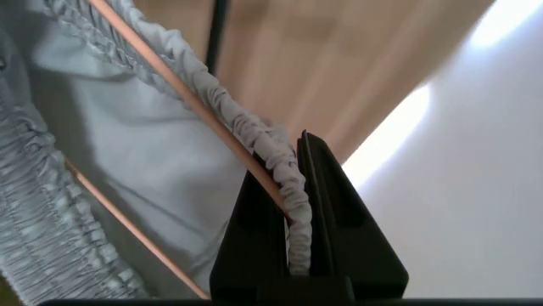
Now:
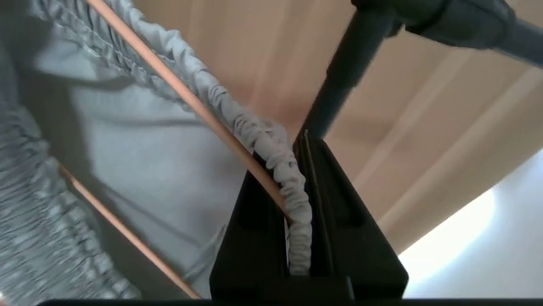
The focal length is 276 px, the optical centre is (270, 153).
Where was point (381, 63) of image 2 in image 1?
out of view
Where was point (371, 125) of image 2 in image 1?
[316, 24]
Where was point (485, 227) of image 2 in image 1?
[422, 119]
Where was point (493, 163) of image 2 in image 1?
[429, 60]
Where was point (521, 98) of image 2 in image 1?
out of view
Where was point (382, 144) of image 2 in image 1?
[329, 45]
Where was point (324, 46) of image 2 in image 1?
out of view
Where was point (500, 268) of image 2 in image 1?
[430, 151]
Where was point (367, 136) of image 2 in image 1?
[314, 36]
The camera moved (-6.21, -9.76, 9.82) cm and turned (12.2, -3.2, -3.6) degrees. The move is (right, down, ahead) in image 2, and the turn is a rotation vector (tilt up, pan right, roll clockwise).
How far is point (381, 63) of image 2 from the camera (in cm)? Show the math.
In image 1: out of view, so can't triangulate
Estimated depth ≈ 50.2 cm
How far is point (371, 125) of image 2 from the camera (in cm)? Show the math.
In image 1: (316, 24)
Lens distortion: small
Without the rotation = (316, 24) rotated by (-12.2, 3.2, 3.6) degrees = (334, 92)
Parallax in x = 334 - 371 = -37 px
Pixels from centre = 334 - 270 = 64 px
Depth = (focal length * move right - pixels from centre * move ahead) / parallax = (276 * (-6.21) - 64 * 9.82) / (-37) = (-1713.96 - 628.48) / (-37) = -2342.44 / (-37) = 63.3 cm
